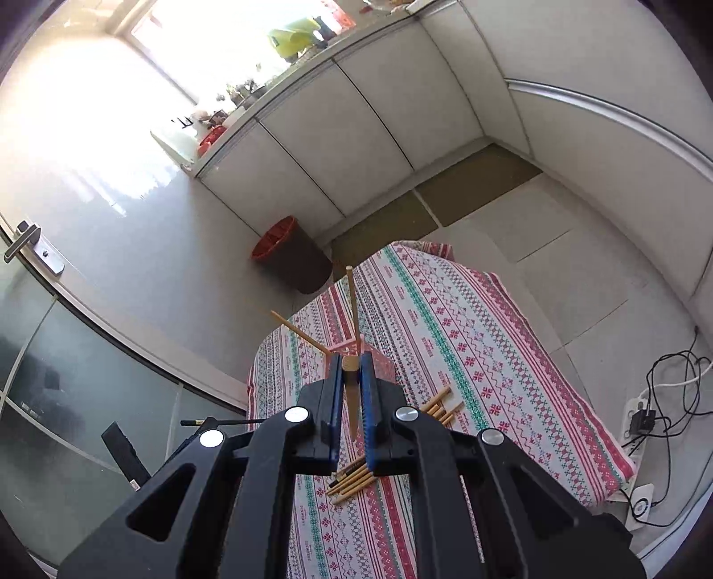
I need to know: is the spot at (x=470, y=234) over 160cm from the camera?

No

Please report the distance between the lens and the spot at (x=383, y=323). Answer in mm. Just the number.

524

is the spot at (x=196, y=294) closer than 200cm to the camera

Yes

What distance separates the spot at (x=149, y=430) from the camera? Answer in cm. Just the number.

38.9

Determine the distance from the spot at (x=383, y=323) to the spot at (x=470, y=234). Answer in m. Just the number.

0.554

